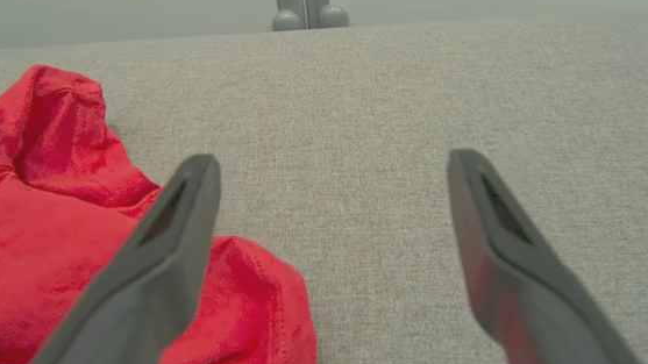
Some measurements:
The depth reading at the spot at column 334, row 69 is 0.386 meters.
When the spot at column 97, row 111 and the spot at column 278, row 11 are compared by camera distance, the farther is the spot at column 278, row 11.
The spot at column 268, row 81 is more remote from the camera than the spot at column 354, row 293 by 0.126 meters.
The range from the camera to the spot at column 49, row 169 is 0.292 meters.
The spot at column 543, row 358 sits 0.074 meters from the camera.
